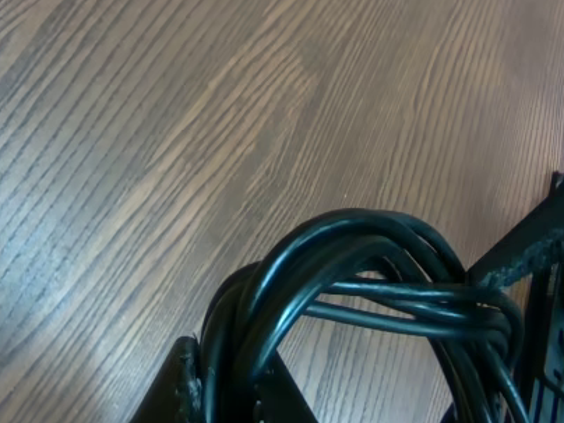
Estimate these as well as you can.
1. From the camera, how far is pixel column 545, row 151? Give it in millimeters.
Roughly 558 mm.
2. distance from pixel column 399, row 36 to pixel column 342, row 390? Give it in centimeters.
Roughly 34.3 cm.
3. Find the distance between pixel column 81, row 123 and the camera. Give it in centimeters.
Roughly 27.8 cm.
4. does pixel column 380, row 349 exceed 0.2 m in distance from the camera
Yes.
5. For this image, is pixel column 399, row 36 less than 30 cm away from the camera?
No.
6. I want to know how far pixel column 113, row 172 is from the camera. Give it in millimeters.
Roughly 281 mm.
